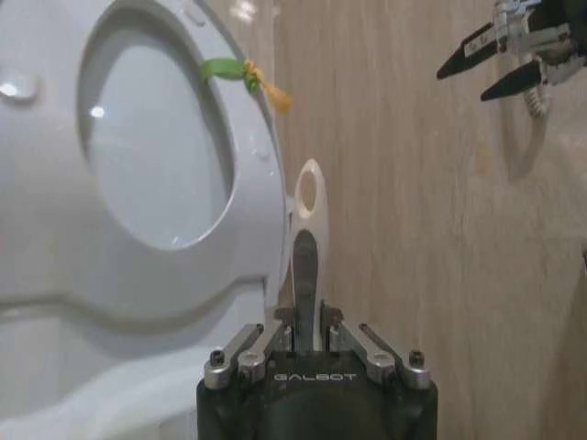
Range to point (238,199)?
0.452 m
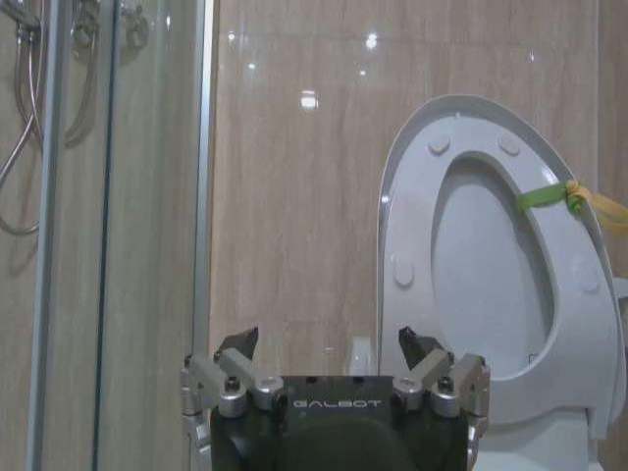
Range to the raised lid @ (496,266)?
0.596 m
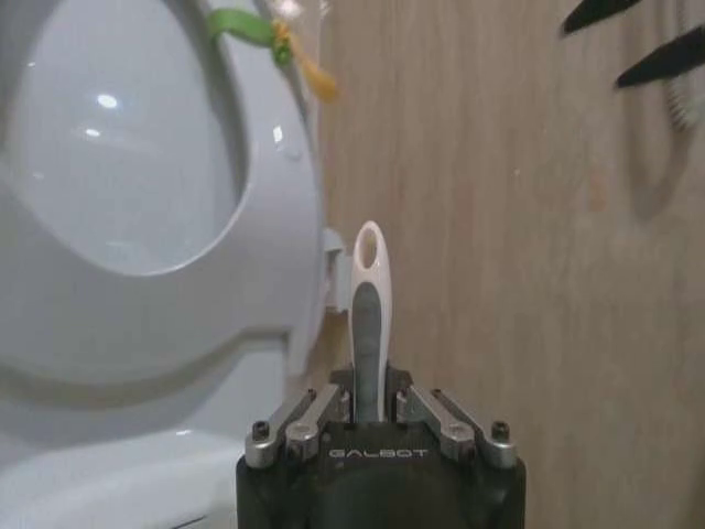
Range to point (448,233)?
0.657 m
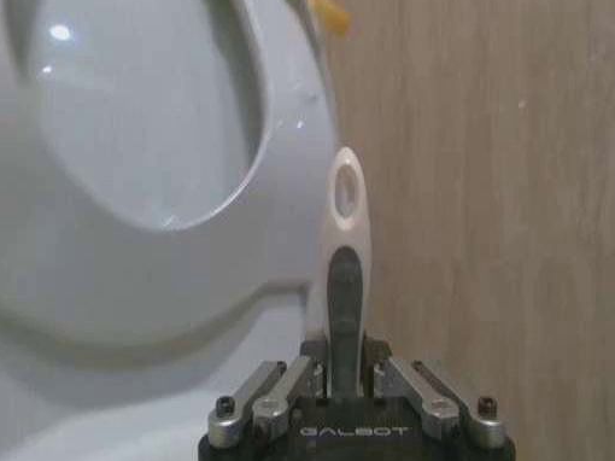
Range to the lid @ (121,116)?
0.369 m
